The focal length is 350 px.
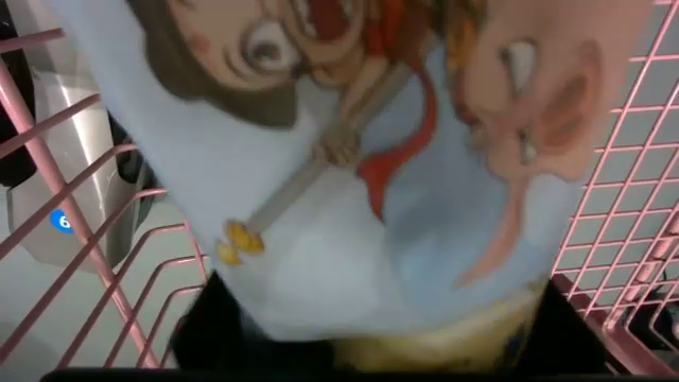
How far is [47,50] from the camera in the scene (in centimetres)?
48.2

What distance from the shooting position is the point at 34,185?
1.968ft

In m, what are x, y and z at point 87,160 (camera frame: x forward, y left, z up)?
(0.571, 0.404, 0.049)

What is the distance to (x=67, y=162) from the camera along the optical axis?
575mm

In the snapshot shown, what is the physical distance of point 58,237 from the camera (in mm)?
653

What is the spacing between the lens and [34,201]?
0.617 meters

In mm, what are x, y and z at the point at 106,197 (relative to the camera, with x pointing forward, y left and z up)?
(618, 403, -13)

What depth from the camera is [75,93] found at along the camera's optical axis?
0.519 m

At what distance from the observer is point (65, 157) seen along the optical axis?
570mm

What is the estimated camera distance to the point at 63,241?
0.660 meters

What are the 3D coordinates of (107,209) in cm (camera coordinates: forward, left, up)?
(61.8, 40.1, -3.4)

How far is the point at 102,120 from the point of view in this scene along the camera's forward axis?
0.558 meters
